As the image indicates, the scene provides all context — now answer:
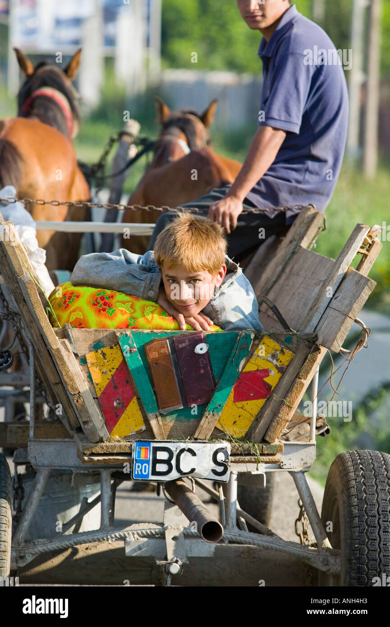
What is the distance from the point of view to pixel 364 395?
1534cm

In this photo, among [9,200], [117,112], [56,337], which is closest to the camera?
[56,337]

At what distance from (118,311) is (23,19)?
69174 mm

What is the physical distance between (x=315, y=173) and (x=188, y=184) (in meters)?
3.69

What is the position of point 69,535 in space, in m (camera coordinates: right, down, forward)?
(-0.51, 0.91, 6.30)

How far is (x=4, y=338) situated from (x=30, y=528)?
11.9ft

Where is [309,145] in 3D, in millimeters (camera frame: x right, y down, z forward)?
(642, -948, 8711)

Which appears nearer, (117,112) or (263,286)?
(263,286)

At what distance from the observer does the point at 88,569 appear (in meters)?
6.83

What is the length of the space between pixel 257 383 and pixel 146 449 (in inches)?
22.7

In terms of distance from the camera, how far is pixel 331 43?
28.0 ft

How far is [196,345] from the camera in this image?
6.02 metres

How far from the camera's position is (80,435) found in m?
6.27

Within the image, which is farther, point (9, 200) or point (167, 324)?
point (9, 200)

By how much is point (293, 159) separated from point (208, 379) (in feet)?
9.75

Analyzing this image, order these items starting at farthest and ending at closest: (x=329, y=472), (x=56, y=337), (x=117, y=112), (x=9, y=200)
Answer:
(x=117, y=112) > (x=9, y=200) > (x=329, y=472) > (x=56, y=337)

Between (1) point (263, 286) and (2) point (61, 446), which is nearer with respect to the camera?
(2) point (61, 446)

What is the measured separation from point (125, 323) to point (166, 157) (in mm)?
9397

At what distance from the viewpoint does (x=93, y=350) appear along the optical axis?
6012 mm

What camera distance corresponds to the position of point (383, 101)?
67687 mm

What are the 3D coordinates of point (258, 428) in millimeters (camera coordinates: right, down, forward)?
(253, 458, 6168)

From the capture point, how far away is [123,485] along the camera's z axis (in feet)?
40.3

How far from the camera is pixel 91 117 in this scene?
75.3 meters
